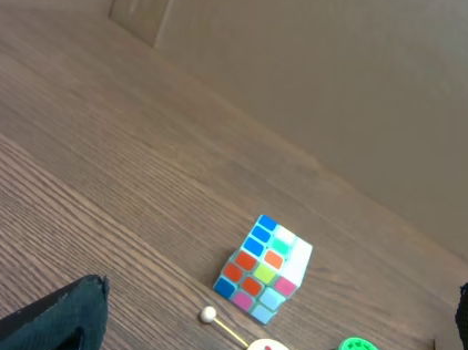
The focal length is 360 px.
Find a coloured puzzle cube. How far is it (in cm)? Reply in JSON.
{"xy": [263, 271], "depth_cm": 28.3}
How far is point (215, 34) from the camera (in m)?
0.61
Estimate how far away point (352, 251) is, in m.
0.46
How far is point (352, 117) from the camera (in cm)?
59.0
